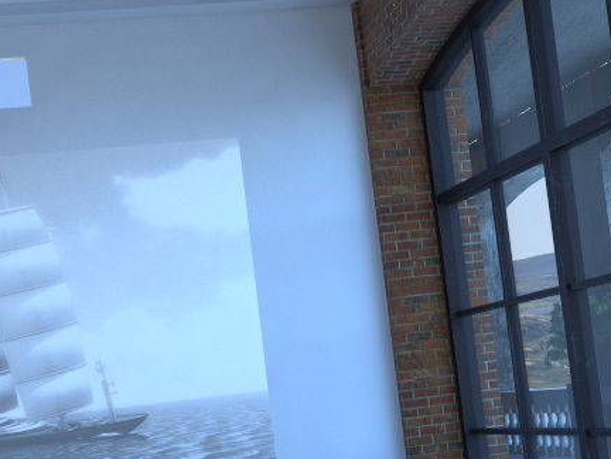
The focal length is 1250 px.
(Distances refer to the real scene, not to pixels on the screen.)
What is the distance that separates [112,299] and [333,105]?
2129 mm

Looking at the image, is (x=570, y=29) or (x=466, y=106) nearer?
(x=570, y=29)

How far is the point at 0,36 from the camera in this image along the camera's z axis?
8.65m

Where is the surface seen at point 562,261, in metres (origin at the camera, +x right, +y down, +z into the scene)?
(1.46, 0.19, 7.29)

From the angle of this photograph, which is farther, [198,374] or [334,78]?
[334,78]

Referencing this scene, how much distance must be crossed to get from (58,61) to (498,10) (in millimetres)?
2982

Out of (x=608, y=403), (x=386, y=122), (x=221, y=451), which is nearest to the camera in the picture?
(x=608, y=403)

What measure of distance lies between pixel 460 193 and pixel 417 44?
3.40 ft

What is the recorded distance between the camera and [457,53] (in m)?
8.69

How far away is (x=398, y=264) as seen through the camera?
29.5ft

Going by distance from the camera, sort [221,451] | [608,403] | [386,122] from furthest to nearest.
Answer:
[386,122] → [221,451] → [608,403]

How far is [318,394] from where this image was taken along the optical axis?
881 centimetres

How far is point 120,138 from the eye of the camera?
8742 millimetres

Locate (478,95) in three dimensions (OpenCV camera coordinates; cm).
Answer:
(111, -85, 831)

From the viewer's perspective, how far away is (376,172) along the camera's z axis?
906 centimetres

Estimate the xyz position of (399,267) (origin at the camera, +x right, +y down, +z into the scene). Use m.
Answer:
(0.66, 0.27, 8.99)

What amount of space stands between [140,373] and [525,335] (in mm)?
2589

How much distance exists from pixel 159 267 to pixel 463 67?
2.46 meters

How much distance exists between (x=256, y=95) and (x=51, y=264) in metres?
1.90

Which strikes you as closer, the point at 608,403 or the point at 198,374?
the point at 608,403

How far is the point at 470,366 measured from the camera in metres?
8.90

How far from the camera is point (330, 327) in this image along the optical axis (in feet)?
29.2

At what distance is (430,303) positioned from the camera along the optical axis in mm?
9003
